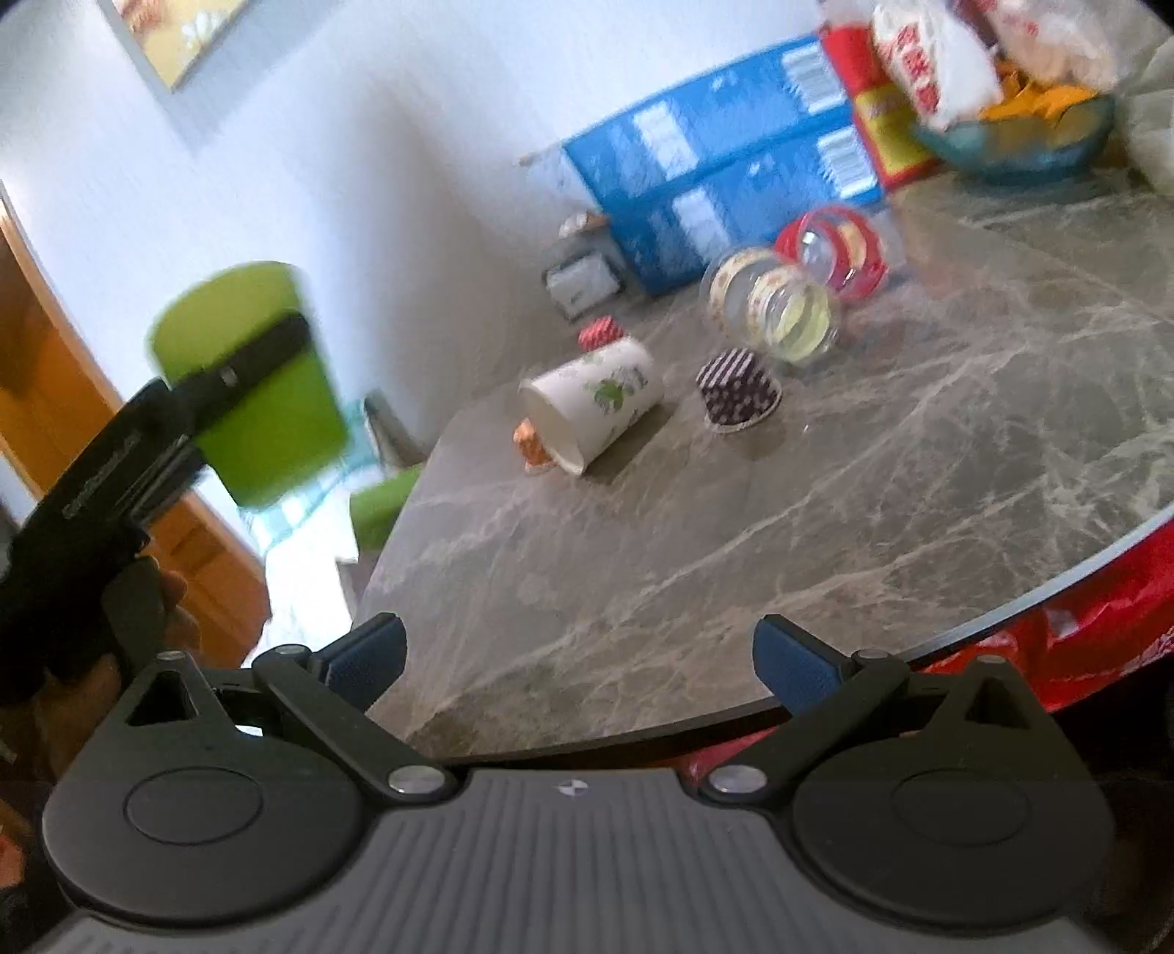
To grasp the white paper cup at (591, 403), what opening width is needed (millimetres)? Around 60 mm across.
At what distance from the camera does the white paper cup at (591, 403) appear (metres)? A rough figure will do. The camera is 0.34 m from the white paper cup at (591, 403).
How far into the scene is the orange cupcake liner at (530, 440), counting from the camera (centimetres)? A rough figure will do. 40 cm.
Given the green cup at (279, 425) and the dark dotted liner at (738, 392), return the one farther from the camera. The dark dotted liner sits farther back.
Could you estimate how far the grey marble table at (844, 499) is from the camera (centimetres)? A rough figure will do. Maybe 22 cm.
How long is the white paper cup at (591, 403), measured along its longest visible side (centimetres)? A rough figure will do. Maybe 9 cm.
